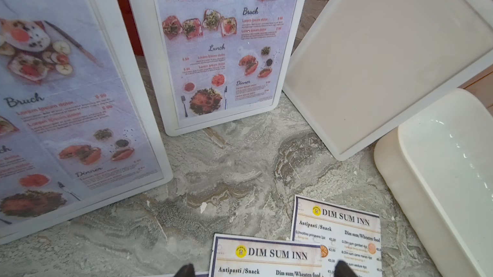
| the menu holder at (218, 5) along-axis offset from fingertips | 0.165 m |
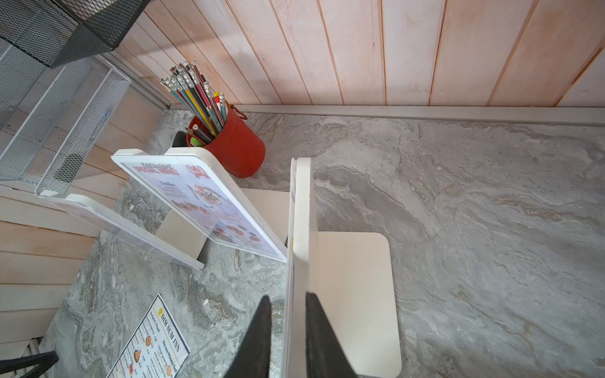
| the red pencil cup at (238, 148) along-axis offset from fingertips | 0.298 m |
